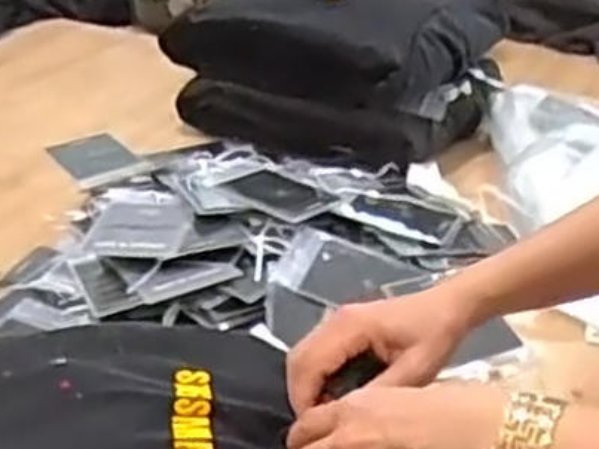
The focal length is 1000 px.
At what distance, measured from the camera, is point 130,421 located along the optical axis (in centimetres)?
58.5

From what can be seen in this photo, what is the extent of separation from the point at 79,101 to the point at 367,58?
1.282 feet

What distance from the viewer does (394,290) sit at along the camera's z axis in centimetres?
86.4

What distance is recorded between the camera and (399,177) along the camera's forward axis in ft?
3.474

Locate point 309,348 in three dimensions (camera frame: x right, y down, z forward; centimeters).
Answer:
(0.7, 7.8, 62.4)

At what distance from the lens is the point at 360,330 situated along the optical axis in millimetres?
622

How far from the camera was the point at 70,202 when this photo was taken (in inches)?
39.80

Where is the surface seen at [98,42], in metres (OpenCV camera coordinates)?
(-0.275, -0.249, 1.400)

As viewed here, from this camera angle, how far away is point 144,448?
1.867ft

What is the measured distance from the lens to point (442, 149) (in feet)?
3.656

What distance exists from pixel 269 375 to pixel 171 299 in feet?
0.703

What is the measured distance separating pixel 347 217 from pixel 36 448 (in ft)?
1.397

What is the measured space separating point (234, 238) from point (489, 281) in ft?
1.025

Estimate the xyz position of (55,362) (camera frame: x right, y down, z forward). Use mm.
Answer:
(-156, 88, 640)

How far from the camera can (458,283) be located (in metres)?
0.635

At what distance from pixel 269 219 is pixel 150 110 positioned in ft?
1.165

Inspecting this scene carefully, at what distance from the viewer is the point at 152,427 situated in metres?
0.582

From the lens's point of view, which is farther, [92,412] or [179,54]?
[179,54]

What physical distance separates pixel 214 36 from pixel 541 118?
36.9 centimetres
